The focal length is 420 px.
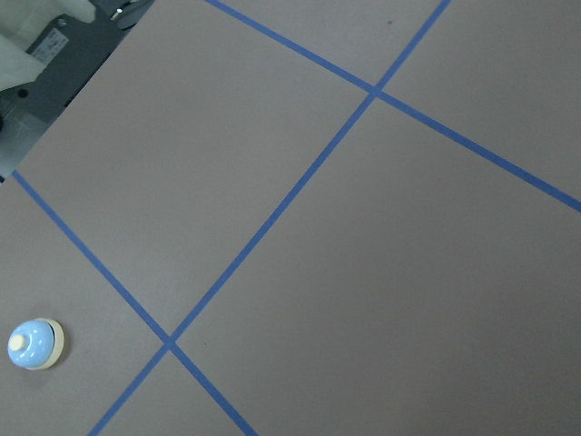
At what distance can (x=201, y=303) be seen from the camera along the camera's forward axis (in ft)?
1.694

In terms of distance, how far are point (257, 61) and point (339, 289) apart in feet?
1.109

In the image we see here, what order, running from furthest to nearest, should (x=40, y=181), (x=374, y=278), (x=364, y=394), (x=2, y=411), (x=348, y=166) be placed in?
(x=40, y=181) > (x=2, y=411) > (x=348, y=166) > (x=374, y=278) > (x=364, y=394)

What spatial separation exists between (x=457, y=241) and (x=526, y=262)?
6.9 cm

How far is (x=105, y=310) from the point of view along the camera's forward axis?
551 millimetres

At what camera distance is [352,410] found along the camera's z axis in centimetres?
43.6

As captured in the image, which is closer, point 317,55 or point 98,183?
point 317,55

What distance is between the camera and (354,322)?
18.12 inches

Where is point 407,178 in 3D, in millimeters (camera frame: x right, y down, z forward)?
(135, -48, 487)

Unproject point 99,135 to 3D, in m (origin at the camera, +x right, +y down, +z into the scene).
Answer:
(-0.288, -0.127, 0.634)

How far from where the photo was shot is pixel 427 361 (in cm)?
43.0

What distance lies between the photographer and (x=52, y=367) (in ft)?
1.802

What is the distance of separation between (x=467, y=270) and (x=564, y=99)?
22.0 centimetres

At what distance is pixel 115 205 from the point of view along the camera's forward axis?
0.591 meters

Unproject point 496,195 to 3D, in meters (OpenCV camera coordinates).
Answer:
(0.222, -0.026, 0.455)

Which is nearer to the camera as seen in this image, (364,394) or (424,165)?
(364,394)

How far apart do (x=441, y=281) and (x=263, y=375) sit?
0.221 metres

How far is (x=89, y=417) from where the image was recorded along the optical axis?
516 millimetres

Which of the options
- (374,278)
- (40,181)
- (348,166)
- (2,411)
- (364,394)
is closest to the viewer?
(364,394)

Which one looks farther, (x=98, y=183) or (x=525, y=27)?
(x=98, y=183)

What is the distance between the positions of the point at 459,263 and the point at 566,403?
0.157 meters

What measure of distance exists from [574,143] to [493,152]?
80mm

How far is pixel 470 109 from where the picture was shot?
1.605ft
